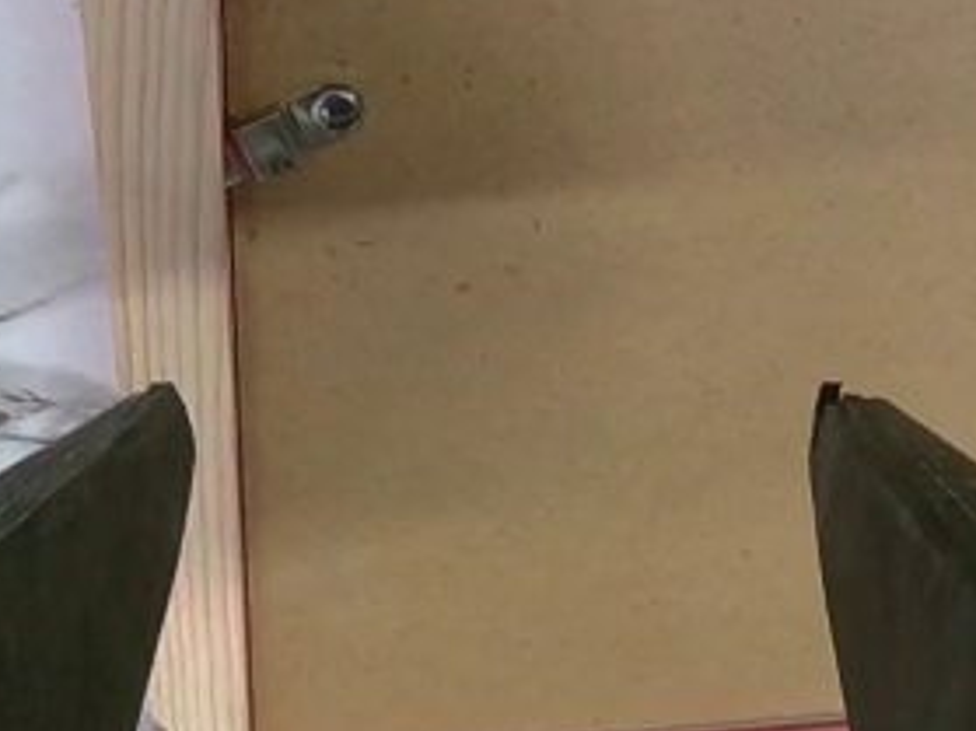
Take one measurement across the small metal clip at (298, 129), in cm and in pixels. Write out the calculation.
Real size ≈ 1.9 cm
Edges: (226, 166), (361, 99)
Size in pixels = √((361 − 226)² + (166 − 99)²) = 151 px
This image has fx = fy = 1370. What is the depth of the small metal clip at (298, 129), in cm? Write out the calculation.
Depth = focal length × real size ÷ size in pixels = 1370 × 1.9 ÷ 151 = 17.2 cm
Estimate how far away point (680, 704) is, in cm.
24.4
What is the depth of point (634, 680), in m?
0.239
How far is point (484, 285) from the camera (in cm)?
19.5
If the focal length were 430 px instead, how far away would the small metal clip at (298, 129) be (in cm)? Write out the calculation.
Depth = focal length × real size ÷ size in pixels = 430 × 1.9 ÷ 151 = 5.4 cm
